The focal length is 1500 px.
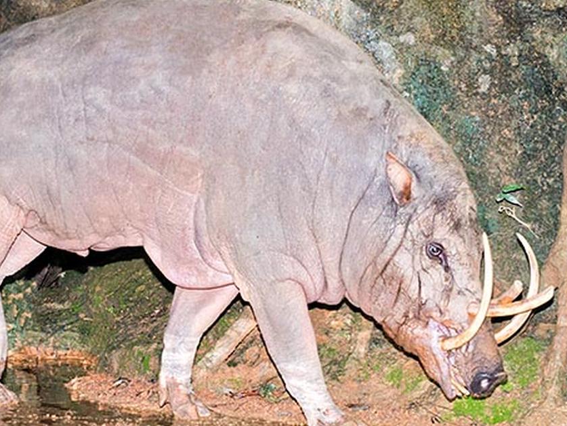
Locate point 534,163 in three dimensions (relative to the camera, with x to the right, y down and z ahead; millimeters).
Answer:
(1454, -289, 8769)

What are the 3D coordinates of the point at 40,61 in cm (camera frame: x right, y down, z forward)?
(-135, -84, 833)

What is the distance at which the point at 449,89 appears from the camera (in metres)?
8.83

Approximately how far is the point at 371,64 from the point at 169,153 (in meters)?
1.18

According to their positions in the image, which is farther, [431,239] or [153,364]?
[153,364]

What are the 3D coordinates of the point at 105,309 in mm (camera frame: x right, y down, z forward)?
(-1203, 652, 10128)

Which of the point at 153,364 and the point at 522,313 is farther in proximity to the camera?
the point at 153,364

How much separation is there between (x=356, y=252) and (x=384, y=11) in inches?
71.4

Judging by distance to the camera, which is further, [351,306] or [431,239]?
[351,306]

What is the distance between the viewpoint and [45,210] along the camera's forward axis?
8521mm

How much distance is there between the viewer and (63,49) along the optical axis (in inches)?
327

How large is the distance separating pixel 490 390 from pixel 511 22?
7.65 ft

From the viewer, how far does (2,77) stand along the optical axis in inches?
330

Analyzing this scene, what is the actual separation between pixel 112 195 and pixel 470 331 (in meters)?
2.15

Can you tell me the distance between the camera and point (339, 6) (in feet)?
29.3

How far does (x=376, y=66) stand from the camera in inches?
347

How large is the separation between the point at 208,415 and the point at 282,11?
2301 millimetres

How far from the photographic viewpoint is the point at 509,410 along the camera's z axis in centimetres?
833

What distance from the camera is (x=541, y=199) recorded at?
28.8 feet

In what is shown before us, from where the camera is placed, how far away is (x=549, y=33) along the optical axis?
8.70m

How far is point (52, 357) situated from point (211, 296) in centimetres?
184
